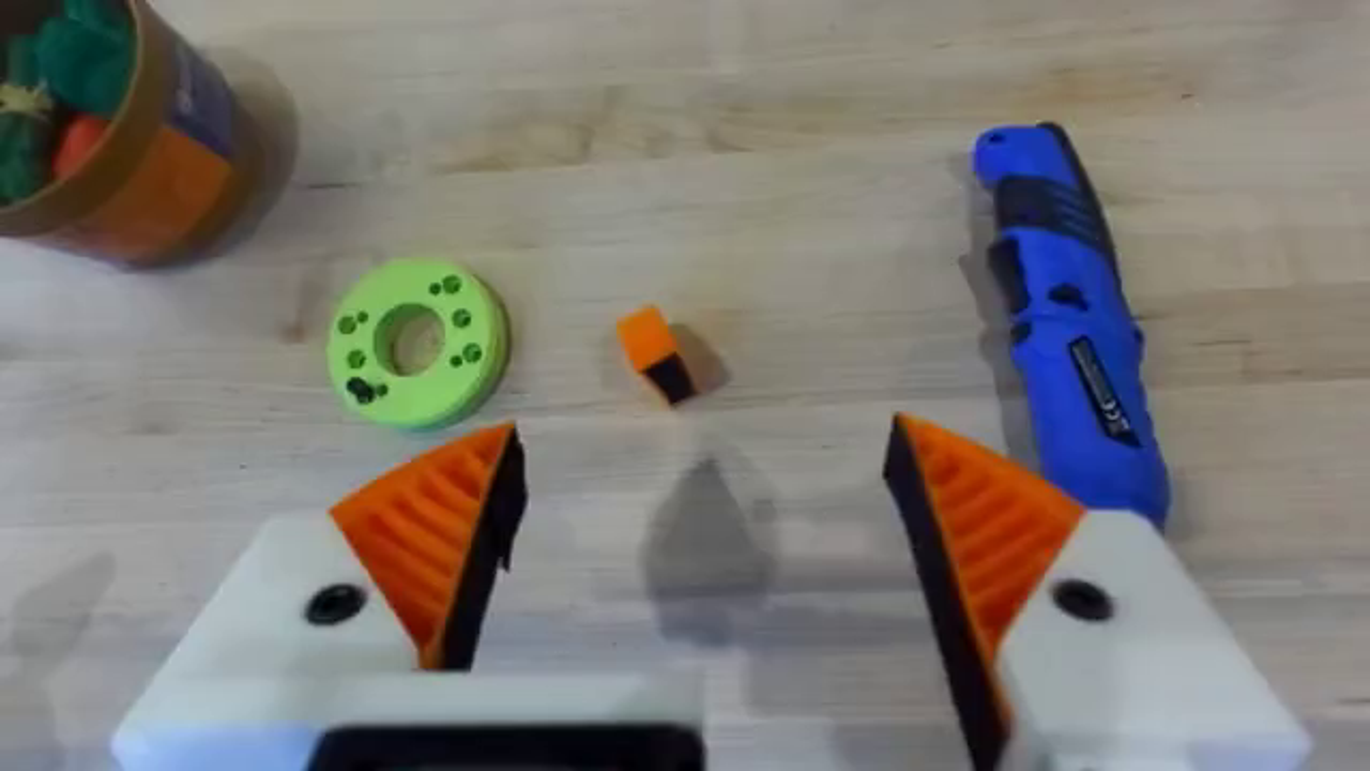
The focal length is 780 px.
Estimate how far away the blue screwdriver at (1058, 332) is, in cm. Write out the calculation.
Real span ≈ 5.1 cm
Edge pixels: (1013, 344), (1131, 315)
Span in pixels = √((1131 - 1013)² + (344 - 315)²) = 122 px
Distance from the camera = focal length · real span / span in pixels = 780 · 5.1 / 122 = 32.6 cm
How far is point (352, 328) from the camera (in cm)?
40.9
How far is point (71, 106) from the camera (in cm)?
37.9
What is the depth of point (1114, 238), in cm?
38.6
